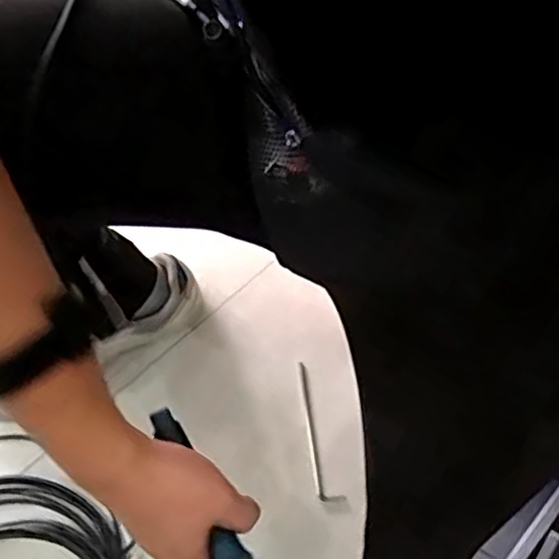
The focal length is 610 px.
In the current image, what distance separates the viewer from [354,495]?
0.697m

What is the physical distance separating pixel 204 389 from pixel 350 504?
21.4cm

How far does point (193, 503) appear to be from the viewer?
0.363 metres

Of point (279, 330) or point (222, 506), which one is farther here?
point (279, 330)

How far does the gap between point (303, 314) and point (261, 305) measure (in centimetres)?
5.5

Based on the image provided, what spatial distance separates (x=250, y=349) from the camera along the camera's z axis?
2.468 feet

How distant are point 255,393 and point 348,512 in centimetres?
17.1

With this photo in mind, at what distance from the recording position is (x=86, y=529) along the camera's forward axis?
0.664 metres

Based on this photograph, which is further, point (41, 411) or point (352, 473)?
point (352, 473)

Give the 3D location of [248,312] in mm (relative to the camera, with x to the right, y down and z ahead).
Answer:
(-38, 42, 772)

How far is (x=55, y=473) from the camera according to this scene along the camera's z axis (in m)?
0.690

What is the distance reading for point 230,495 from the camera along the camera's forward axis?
37.8 cm

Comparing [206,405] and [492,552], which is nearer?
[492,552]

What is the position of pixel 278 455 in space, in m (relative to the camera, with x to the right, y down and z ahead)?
(-0.001, 0.203, 0.706)

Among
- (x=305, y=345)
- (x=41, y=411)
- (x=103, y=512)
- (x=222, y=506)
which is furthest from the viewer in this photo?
(x=305, y=345)

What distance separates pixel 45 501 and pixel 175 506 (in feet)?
1.299

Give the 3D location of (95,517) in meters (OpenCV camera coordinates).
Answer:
(-0.201, 0.261, 0.671)

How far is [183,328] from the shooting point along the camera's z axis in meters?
0.762

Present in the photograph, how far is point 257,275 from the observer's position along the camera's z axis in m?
0.799

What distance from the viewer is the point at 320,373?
74.8 centimetres

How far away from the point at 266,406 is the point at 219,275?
172 millimetres

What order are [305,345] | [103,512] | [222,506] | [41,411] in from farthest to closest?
1. [305,345]
2. [103,512]
3. [222,506]
4. [41,411]

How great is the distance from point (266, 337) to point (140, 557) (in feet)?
0.916
